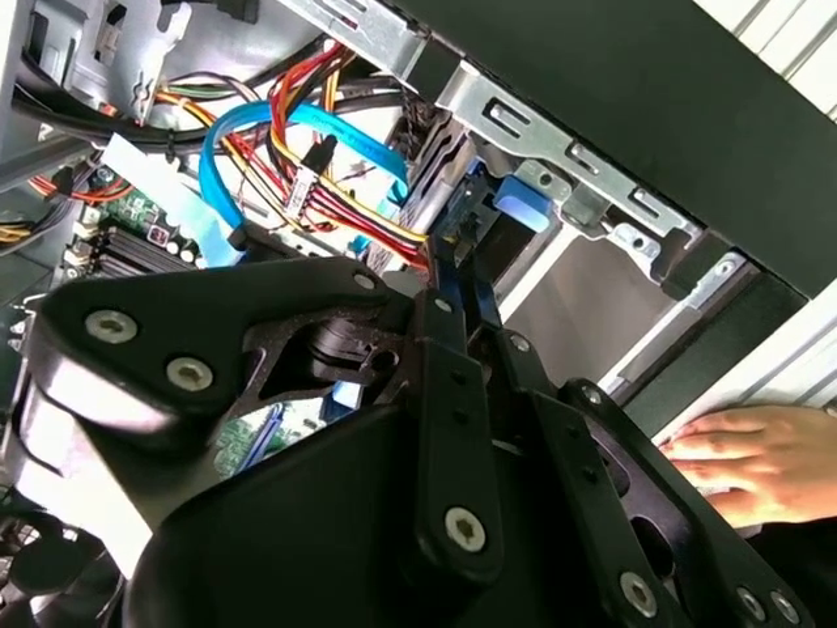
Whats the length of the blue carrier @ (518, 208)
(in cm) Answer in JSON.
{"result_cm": 1.7}
